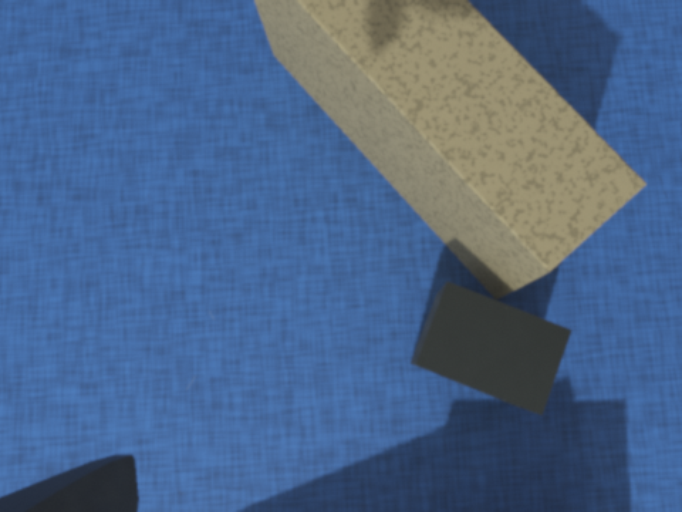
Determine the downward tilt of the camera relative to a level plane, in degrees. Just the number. 80
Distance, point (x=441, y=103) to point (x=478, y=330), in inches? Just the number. 3.9
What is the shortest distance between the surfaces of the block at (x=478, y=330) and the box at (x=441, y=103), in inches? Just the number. 0.3
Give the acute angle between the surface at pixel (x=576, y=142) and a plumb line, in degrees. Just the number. 90
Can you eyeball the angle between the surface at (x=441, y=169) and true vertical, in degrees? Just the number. 0
